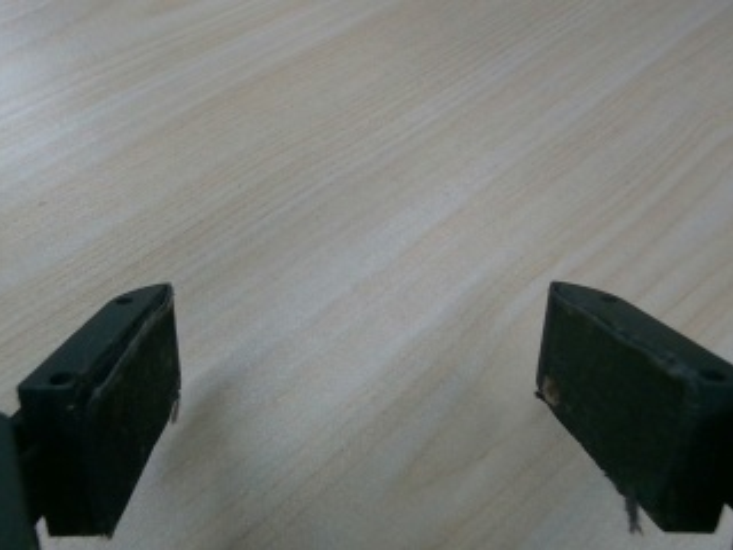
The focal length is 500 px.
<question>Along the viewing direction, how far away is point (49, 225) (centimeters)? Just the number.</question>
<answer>12.9</answer>
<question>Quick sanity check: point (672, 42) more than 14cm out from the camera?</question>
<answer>yes</answer>
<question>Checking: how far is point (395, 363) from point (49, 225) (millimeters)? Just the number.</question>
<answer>100</answer>
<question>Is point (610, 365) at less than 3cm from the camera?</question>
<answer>no</answer>
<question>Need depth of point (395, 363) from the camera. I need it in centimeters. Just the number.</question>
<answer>12.1</answer>
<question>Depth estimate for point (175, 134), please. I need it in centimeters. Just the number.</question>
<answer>15.0</answer>
